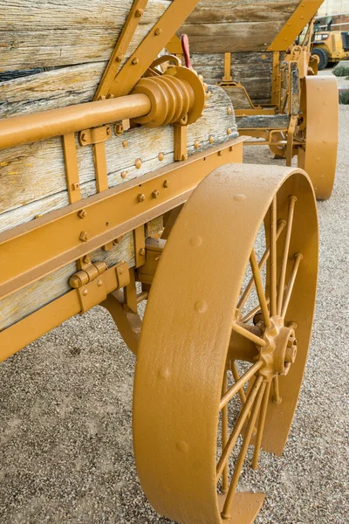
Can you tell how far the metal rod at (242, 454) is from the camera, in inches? 96.8
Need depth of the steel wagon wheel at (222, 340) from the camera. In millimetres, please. 2051
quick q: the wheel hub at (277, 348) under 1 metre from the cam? no
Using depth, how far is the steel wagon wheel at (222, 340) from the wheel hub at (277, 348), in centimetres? 46.3
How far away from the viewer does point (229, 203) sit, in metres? 2.238
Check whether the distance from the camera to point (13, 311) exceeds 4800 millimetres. no
